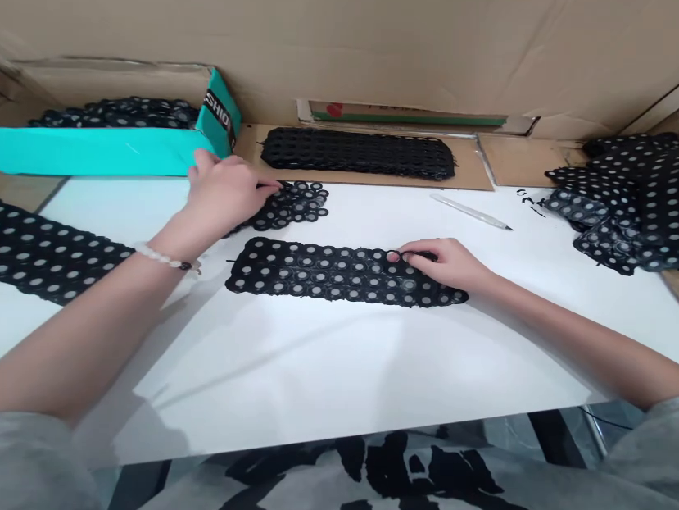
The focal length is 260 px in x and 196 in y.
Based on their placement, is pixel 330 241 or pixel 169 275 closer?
pixel 169 275

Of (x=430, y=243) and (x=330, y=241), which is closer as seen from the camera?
(x=430, y=243)

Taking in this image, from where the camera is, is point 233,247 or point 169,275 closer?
point 169,275

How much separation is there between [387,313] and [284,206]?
24.1cm

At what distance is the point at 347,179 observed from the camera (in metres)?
0.426

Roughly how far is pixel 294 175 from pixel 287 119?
16.5 cm

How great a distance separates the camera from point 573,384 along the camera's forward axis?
26.7cm

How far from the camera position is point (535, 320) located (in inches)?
10.00

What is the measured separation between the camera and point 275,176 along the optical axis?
429 mm

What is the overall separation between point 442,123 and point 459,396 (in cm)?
60.2

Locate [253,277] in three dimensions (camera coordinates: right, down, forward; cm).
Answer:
(-10.2, 3.6, 35.0)

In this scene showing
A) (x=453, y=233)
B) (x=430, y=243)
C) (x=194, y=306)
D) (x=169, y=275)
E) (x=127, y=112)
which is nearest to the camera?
(x=169, y=275)

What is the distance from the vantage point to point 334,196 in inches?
16.22

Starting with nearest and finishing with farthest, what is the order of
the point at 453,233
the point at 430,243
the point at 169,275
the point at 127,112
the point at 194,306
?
the point at 169,275 < the point at 430,243 < the point at 194,306 < the point at 453,233 < the point at 127,112

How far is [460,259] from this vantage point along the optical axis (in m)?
0.282

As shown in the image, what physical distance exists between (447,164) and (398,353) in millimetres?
384

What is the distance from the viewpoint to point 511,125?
1.612ft

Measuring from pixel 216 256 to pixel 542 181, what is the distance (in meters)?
0.561

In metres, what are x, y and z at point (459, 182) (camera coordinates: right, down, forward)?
(0.209, -0.168, 0.422)

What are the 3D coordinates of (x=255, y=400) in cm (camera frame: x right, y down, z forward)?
(-7.6, 18.1, 27.9)

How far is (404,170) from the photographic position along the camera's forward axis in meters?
0.408

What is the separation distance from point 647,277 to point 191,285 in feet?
2.066

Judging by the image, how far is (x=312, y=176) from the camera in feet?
1.401
